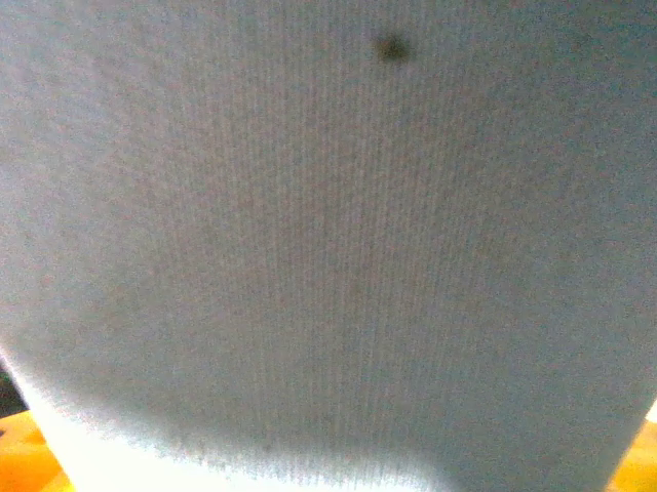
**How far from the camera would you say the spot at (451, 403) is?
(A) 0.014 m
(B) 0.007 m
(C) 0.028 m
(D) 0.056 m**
(D)

